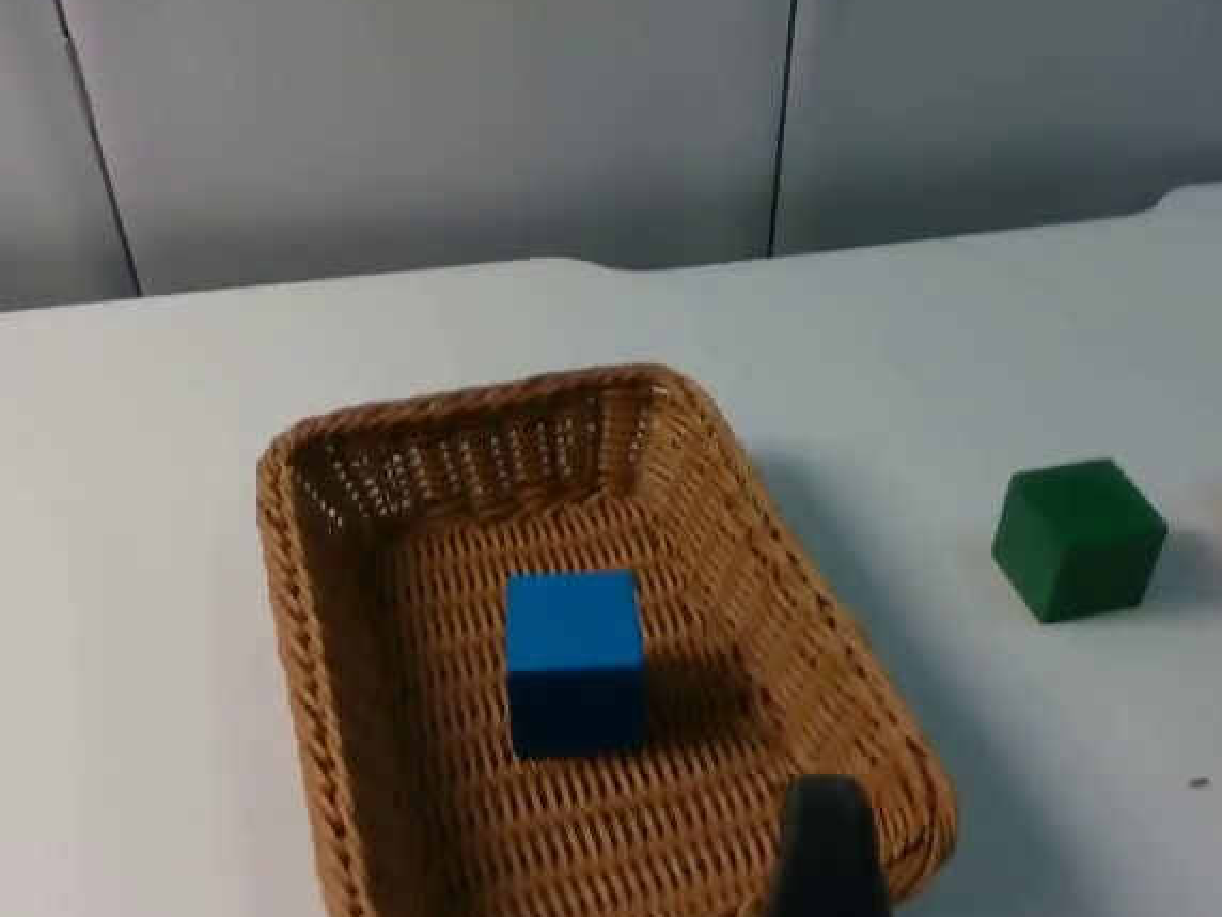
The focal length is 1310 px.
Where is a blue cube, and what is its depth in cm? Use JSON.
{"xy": [573, 661], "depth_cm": 47.2}
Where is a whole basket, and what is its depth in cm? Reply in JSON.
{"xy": [738, 533], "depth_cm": 54.1}
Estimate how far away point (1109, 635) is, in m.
0.580
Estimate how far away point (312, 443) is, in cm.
56.9
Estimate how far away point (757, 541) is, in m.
0.527
